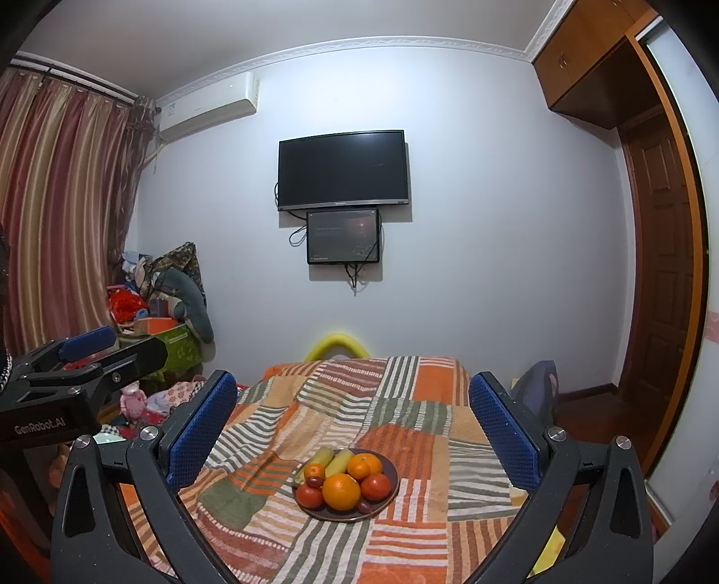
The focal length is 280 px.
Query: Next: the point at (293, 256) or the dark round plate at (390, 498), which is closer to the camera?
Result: The dark round plate at (390, 498).
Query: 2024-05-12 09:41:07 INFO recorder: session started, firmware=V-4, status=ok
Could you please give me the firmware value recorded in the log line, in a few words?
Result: V-4
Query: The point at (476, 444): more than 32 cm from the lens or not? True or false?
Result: True.
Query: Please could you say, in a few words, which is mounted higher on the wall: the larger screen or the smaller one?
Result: The larger screen
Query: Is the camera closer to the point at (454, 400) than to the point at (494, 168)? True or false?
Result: True.
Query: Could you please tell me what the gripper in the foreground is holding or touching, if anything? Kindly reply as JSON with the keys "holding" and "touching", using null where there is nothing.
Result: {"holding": null, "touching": null}
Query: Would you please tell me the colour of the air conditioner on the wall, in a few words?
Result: White
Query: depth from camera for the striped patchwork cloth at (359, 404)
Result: Roughly 71 cm.
